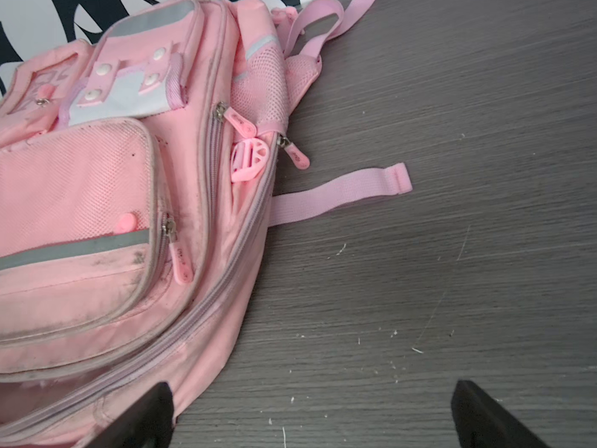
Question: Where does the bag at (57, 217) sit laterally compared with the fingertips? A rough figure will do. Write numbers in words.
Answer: left: nineteen centimetres

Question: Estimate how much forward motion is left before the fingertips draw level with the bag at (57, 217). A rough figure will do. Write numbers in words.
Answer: fourteen centimetres

